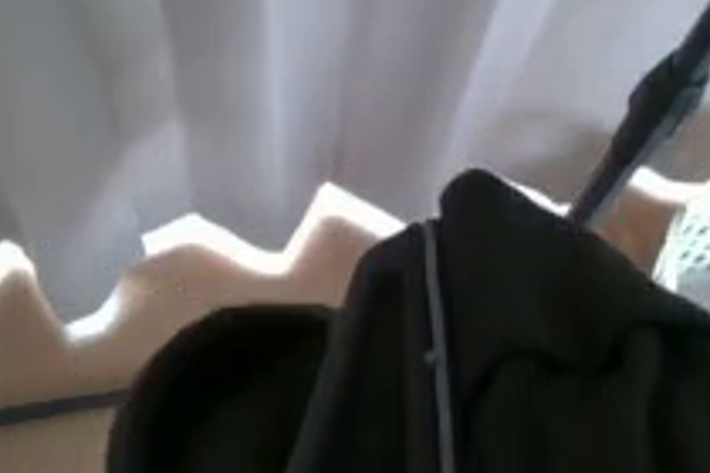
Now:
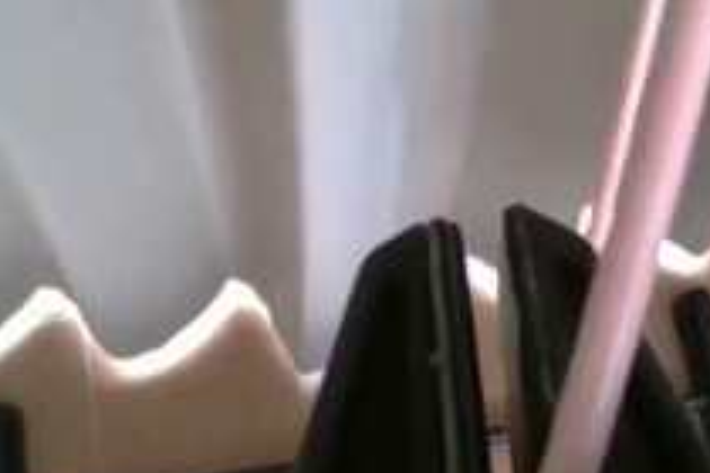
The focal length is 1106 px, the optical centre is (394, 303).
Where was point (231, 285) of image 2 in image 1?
[3, 247]
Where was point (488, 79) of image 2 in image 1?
[179, 57]
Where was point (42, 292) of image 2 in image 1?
out of view
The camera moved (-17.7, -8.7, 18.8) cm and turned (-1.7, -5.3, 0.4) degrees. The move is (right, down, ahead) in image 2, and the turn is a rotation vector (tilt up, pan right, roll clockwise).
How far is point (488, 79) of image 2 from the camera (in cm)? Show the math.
Match in image 1: (179, 57)
Lens distortion: small
With the camera's turn undone = (179, 57) rotated by (1.7, 5.3, -0.4) degrees = (281, 27)
Parallax in x = 281 - 488 = -207 px
Pixels from centre = 281 - 394 = -113 px
Depth = (focal length * move right - pixels from centre * move ahead) / parallax = (1106 * (-17.7) - (-113) * 18.8) / (-207) = (-19576.2 - (-2124.4)) / (-207) = -17451.8 / (-207) = 84.3 cm
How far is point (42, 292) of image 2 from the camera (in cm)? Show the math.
Match in image 1: out of view, so can't triangulate
Depth ≈ 118.0 cm
